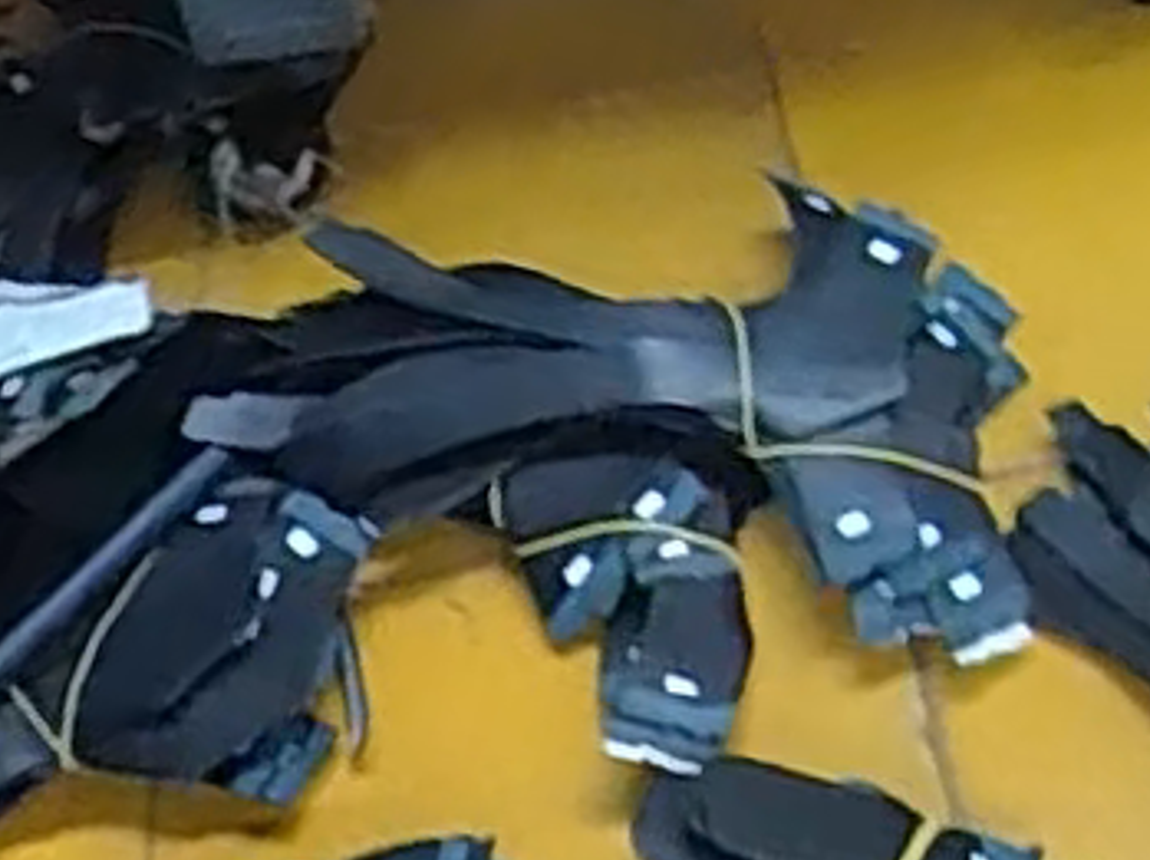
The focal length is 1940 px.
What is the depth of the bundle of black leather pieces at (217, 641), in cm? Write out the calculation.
Opposite edges: (15, 698), (363, 698)
Actual size ≈ 9.2 cm
Size in pixels = 363 − 15 = 348 px
Distance from the camera = focal length × actual size ÷ size in pixels = 1940 × 9.2 ÷ 348 = 51.3 cm
